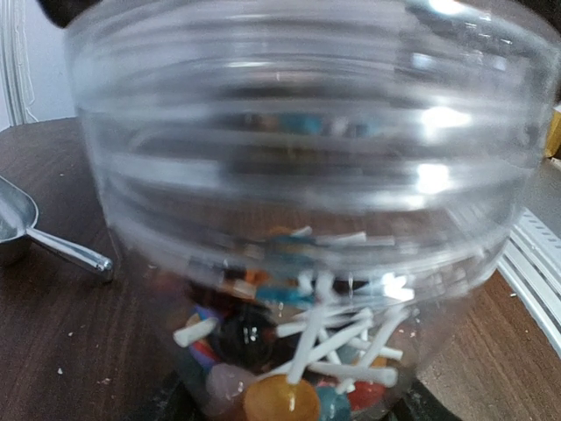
Tell me the distance from the camera to pixel 540,270. Use centimeters. No need to be exact.
Approximately 19 centimeters
Please tell me the depth of pixel 508,365 as seen from the camera. Use centimeters. No need to be exact.
Approximately 12 centimeters
Distance from pixel 508,365 to pixel 518,314? Use centimeters. No need to be exact.
Approximately 5 centimeters
How far are pixel 44,179 and pixel 540,270 from each other? Use centimeters. No need to be exact.
Approximately 48 centimeters
How far are pixel 502,370 and pixel 479,382 from each other? Use centimeters. No need to be exact.
Approximately 2 centimeters
Which is closer to where the photo was taken from, pixel 102,220 or pixel 479,382?
Pixel 479,382
